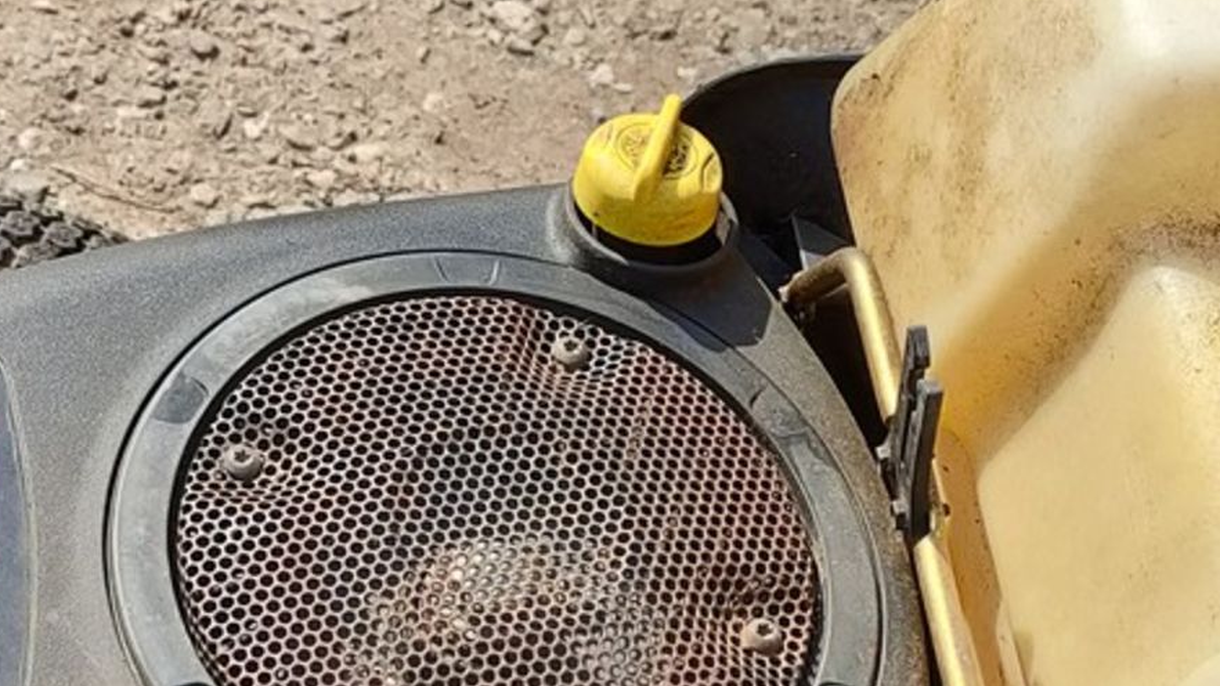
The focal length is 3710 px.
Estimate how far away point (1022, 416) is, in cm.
110.7
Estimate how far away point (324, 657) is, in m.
1.043
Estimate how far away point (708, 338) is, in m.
1.144
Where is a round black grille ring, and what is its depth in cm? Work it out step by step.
Location: (495, 567)
Opposite edges: (188, 457), (804, 685)
Size in the image = sqrt((804 - 188)^2 + (685 - 457)^2) = 657 px
True size: about 18.9 cm
Depth = focal length * true size / size in the image = 3710 * 18.9 / 657 = 106.7 cm
